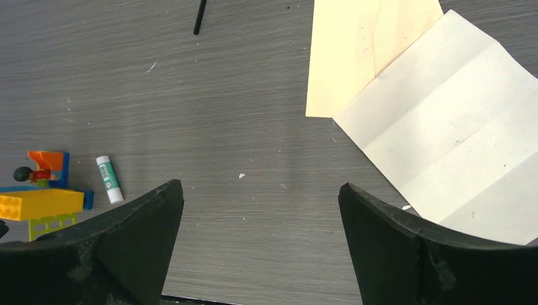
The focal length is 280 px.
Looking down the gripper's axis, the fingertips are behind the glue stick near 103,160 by 20.7 cm.
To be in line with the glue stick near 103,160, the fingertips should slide 26.9 cm to the left.
